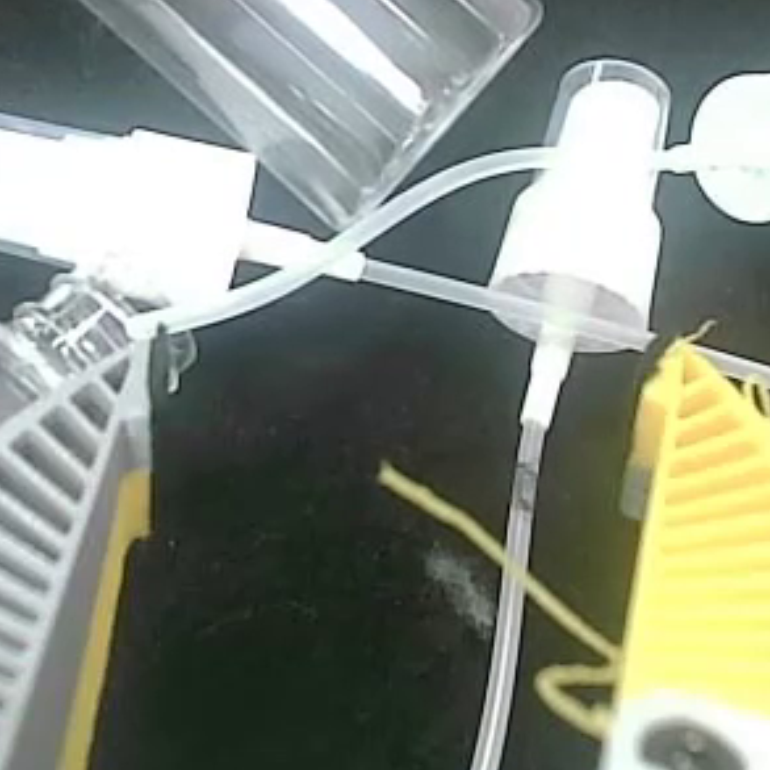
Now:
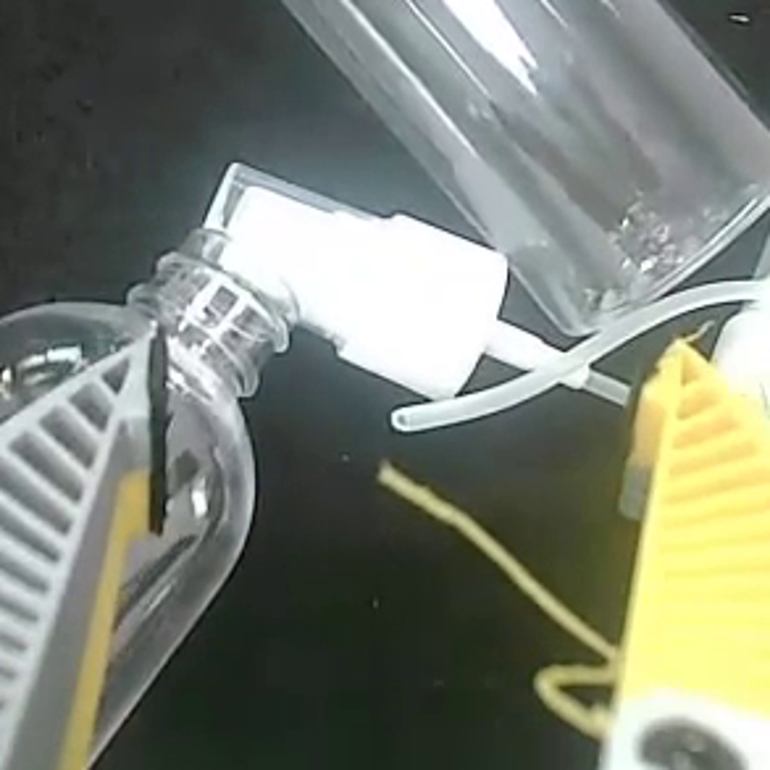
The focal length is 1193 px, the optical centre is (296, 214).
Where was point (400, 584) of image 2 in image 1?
[197, 517]
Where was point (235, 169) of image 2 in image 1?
out of view
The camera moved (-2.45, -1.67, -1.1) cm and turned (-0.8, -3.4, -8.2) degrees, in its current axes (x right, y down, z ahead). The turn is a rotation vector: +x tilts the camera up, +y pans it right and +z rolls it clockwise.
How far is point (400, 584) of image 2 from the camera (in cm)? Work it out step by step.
Same point in image 1: (197, 517)
Lens distortion: small
With the camera's turn undone = (197, 517) rotated by (0.8, 3.4, 8.2) degrees = (227, 486)
Shift in x = 227 - 400 = -173 px
Pixels from centre = 227 - 296 = -69 px
Depth = (focal length * move right - pixels from centre * move ahead) / shift = (1193 * (-2.45) - (-69) * (-1.1)) / (-173) = (-2922.85 - 75.9) / (-173) = -2998.75 / (-173) = 17.3 cm
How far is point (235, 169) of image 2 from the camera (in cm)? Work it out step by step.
Same point in image 1: out of view, so can't triangulate
Depth by eye: about 17.7 cm
